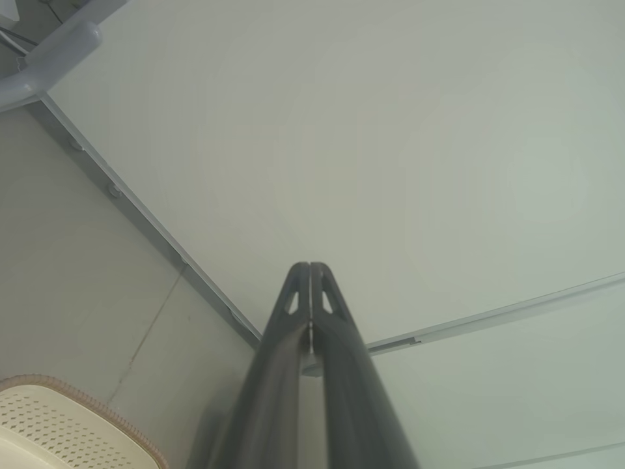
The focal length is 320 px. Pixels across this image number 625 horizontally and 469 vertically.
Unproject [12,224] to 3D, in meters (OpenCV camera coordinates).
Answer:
(-0.502, -0.018, 0.519)

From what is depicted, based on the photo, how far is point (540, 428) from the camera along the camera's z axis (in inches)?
47.12

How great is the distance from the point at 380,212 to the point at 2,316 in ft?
2.243

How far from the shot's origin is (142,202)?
0.701m

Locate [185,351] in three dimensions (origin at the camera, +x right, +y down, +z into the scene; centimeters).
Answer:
(-30.8, 28.6, 76.5)

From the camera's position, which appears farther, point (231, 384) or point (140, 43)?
point (231, 384)

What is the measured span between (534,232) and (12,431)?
3.275ft

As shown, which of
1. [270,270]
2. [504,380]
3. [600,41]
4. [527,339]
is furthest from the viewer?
[504,380]

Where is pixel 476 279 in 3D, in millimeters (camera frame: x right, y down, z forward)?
(423, 115, 802)

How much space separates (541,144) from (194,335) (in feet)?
2.904

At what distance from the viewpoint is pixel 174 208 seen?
2.319ft

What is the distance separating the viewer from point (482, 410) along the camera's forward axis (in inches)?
44.92

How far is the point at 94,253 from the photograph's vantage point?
64.0cm

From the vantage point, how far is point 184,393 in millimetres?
713

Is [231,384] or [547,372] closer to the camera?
[231,384]

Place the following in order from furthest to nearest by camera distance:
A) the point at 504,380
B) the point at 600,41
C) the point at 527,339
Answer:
1. the point at 504,380
2. the point at 527,339
3. the point at 600,41

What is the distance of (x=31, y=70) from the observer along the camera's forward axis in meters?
0.537

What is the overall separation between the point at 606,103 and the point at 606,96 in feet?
0.042

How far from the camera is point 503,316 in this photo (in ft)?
2.874

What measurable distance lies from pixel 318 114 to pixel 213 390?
70.7 centimetres

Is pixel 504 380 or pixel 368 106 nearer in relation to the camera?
pixel 368 106

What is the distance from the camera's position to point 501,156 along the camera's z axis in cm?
61.5

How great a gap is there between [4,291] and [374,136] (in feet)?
2.180
